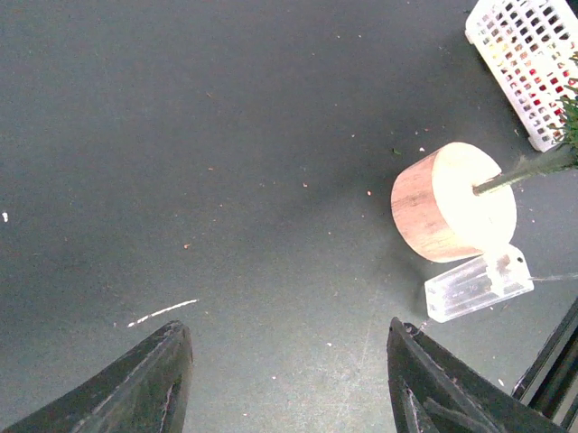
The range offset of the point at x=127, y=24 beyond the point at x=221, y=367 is 4 centimetres.
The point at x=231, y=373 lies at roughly 22 centimetres from the camera.
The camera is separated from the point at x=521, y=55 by 39 centimetres.
